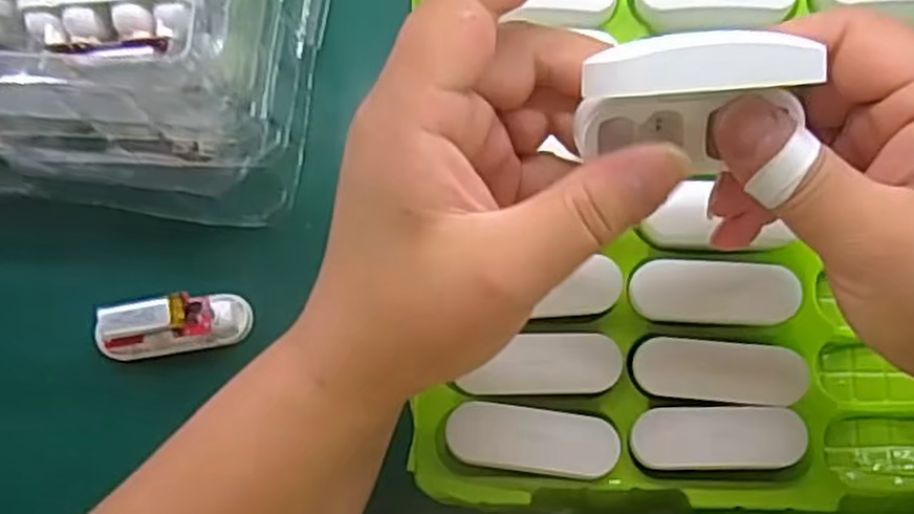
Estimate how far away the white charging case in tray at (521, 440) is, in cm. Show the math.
Edges: (444, 430), (620, 452)
Real span: about 6.8 cm
Apparent span = sqrt((620 - 444)^2 + (452 - 430)^2) = 177 px
Focal length: about 810 px
Depth = focal length * real span / apparent span = 810 * 6.8 / 177 = 31.1 cm
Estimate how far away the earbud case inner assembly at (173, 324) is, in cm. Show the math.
Edges: (94, 338), (253, 312)
Real span: about 6.7 cm
Apparent span = sqrt((253 - 94)^2 + (338 - 312)^2) = 161 px
Depth = focal length * real span / apparent span = 810 * 6.7 / 161 = 33.7 cm
